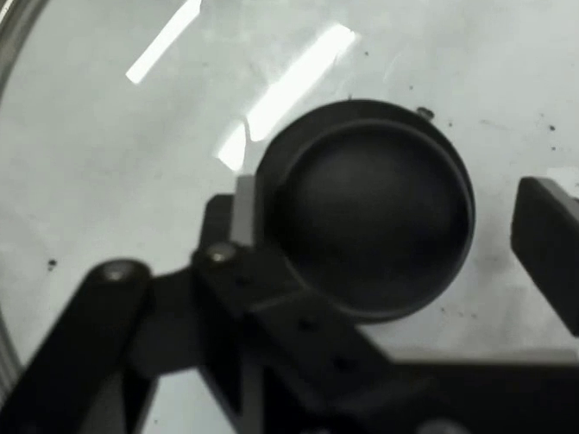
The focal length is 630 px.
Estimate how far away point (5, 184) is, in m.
0.212
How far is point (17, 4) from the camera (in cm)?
21.3
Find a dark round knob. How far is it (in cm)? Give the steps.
Position in the image: (361, 166)
Opposite edges: (294, 123), (445, 286)
Size in the image = √((445 − 294)² + (286 − 123)²) = 222 px
Actual size ≈ 6.0 cm
Depth = focal length × actual size / size in the image = 630 × 6.0 / 222 = 17.0 cm
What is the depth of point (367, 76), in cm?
20.6
